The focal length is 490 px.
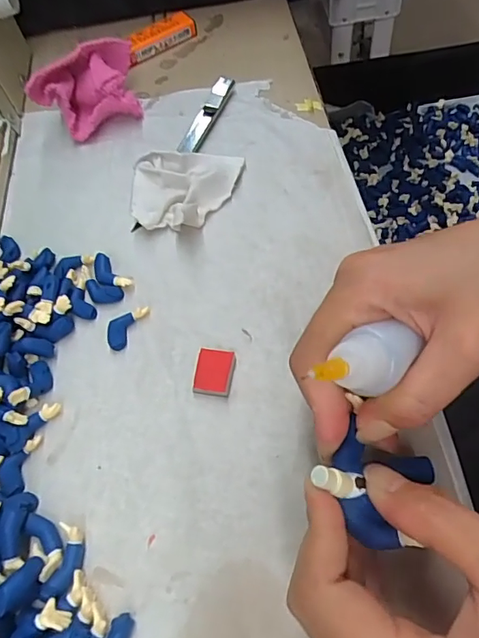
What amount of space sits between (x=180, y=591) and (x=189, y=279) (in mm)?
154

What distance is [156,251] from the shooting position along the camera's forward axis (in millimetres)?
290

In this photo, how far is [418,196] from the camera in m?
0.57

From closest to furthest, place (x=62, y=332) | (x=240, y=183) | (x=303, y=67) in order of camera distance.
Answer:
(x=62, y=332) < (x=240, y=183) < (x=303, y=67)

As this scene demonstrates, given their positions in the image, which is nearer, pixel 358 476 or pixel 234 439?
pixel 358 476

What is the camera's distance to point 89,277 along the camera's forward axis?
275 mm

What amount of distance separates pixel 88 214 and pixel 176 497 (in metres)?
0.18

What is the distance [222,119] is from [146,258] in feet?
0.41

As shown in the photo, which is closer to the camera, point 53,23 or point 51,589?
point 51,589

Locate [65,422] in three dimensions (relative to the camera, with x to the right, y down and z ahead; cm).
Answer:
(-8.5, 5.1, 24.3)

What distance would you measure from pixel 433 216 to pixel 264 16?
27.9 cm

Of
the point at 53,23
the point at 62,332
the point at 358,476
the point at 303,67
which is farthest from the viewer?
the point at 53,23

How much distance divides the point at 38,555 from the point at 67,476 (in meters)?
0.04

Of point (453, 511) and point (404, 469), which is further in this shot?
point (404, 469)

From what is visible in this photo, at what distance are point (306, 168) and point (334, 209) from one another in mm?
38

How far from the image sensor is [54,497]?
22.5cm

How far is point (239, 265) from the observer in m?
0.28

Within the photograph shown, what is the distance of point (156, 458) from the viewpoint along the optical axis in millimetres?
228

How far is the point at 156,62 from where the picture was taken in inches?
15.04

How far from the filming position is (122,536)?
0.21 metres

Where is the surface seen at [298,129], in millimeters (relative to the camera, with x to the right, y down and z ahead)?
(40, -128, 326)

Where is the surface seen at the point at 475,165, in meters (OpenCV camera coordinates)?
(0.298, -0.194, 0.602)

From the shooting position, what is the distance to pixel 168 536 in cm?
21.1
